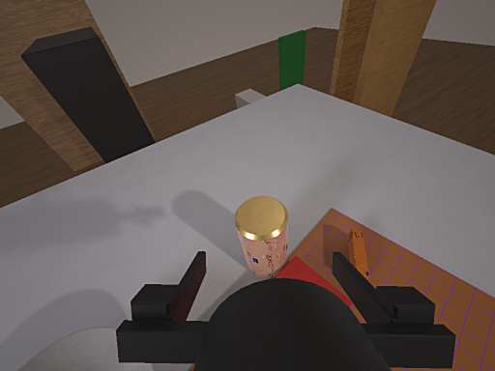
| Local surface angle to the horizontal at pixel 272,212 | 0° |
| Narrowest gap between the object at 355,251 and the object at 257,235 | 3.6 in |
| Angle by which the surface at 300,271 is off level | 0° |
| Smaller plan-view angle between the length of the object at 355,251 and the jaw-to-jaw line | 78° |
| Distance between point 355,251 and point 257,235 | 6.4 in |
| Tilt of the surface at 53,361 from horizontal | 60° |
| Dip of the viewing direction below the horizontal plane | 46° |
